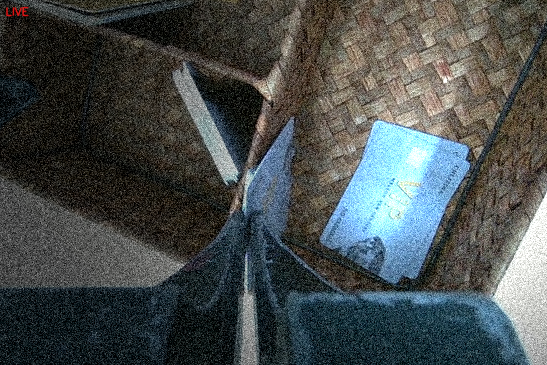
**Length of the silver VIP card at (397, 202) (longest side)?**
0.090 m

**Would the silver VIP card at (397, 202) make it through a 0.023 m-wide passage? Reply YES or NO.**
NO

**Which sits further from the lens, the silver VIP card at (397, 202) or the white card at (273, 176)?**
the silver VIP card

